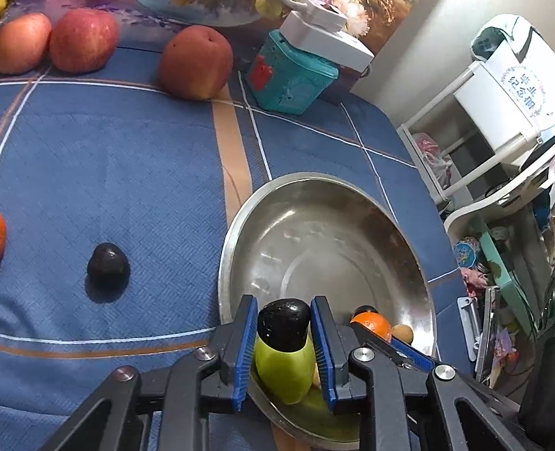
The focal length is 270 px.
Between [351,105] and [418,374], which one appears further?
[351,105]

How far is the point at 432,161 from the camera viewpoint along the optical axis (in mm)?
545

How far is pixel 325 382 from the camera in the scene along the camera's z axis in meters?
0.071

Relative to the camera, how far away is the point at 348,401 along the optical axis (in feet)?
0.200

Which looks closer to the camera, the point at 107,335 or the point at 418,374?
the point at 418,374

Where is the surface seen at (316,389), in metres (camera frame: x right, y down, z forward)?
(0.029, 0.124, 0.175)

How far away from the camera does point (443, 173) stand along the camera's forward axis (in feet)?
1.827

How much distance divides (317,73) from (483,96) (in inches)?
17.43

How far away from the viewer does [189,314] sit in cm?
15.9

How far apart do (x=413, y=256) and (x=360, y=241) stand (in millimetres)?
64

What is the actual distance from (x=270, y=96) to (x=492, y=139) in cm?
47.3

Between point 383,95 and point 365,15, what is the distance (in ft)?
0.871

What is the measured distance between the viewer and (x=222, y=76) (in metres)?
0.235

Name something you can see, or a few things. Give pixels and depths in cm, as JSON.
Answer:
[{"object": "dark plum", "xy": [283, 323], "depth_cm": 11.3}]

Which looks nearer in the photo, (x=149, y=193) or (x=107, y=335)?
(x=107, y=335)

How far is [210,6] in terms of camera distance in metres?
0.234

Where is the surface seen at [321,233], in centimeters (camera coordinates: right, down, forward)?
(4.2, 0.7, 25.7)

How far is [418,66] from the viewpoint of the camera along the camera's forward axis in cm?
45.2
